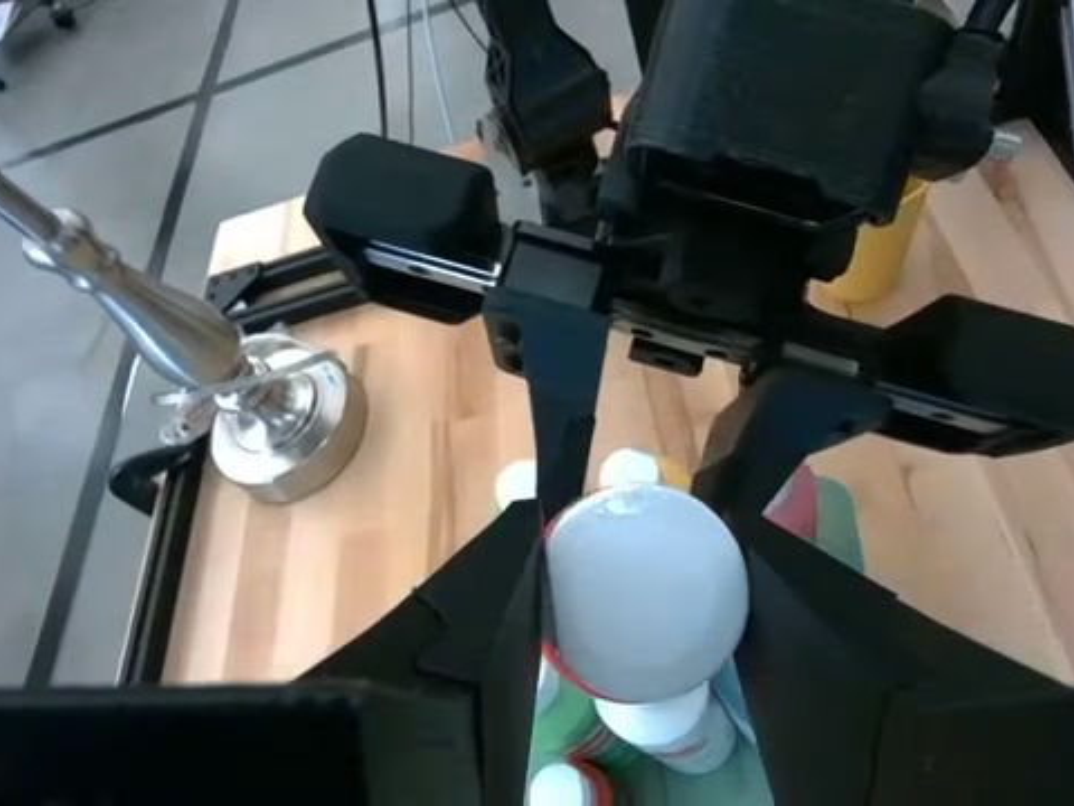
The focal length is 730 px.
distance from the white bottle at pixel (676, 728) to the white cap at pixel (641, 549) (centimeters): 23.2
the white cap at pixel (641, 549) grip opening (centimeters): 2.5
the white cap at pixel (641, 549) depth (from camera) (centimeters): 8.8
the white bottle at pixel (676, 728) z-depth (centimeters): 28.9
